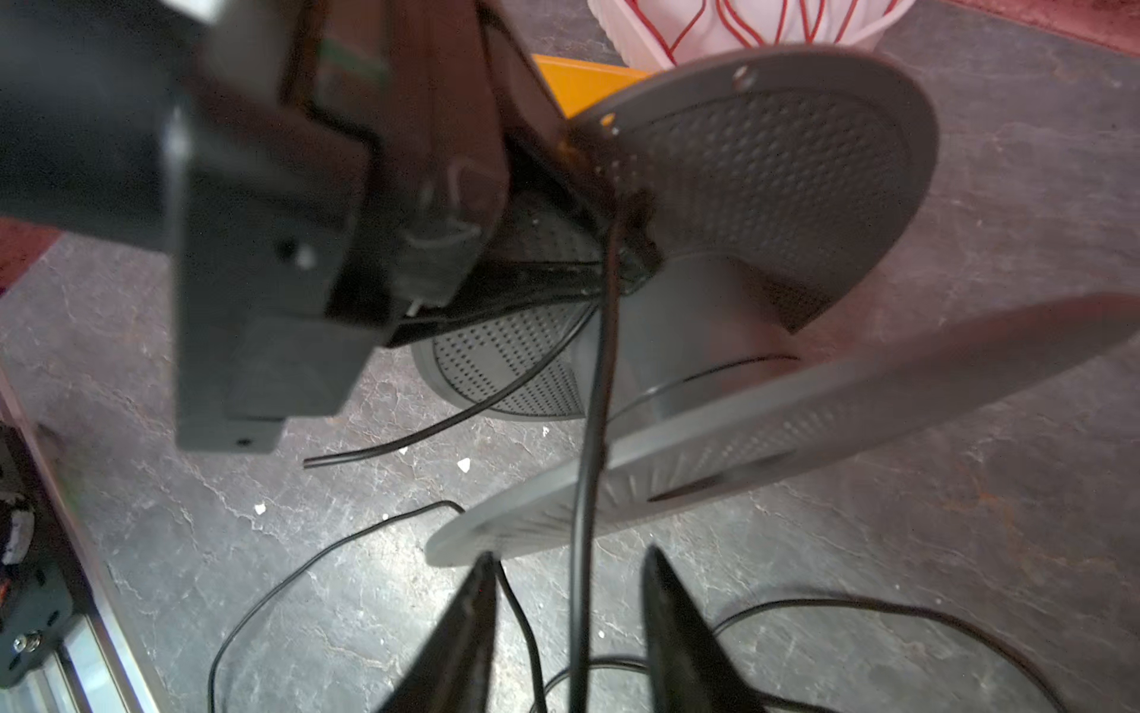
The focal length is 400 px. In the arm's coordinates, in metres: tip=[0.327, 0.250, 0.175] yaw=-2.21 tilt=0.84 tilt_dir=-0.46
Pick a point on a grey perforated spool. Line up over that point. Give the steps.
Grey perforated spool: pixel (781, 147)
Spot straight below the gripper: (612, 532)
Gap right in the image ≈ 0.062 m
Gap up in the image ≈ 0.095 m
Image right, in the arm's axes = (cos(yaw), sin(yaw)) = (cos(-2.21), sin(-2.21)) = (-0.597, -0.803)
Image up, in the arm's axes = (-sin(yaw), cos(yaw)) = (0.803, -0.597)
Move = gap right × image right + gap up × image up = 0.062 × (-0.597, -0.803) + 0.095 × (0.803, -0.597) = (0.039, -0.107) m
New position = tip + move = (0.327, 0.250) + (0.039, -0.107) = (0.366, 0.143) m
Distance to move = √(0.039² + (-0.107)²) = 0.114 m
Already lined up (within 0.02 m)? 0.114 ≥ 0.02, so no
